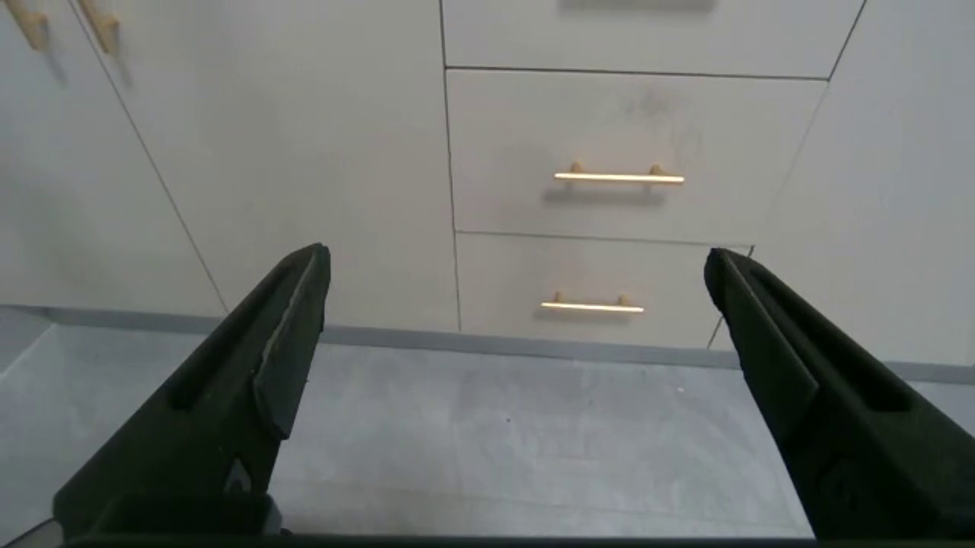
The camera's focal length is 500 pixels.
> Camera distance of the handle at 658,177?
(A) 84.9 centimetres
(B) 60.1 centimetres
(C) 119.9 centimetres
B
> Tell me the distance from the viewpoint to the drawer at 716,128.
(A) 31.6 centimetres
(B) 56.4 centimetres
B
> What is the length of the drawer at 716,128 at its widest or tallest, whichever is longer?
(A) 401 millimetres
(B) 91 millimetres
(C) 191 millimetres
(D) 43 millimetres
A
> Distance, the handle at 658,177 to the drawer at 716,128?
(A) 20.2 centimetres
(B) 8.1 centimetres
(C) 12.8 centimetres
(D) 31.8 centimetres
B
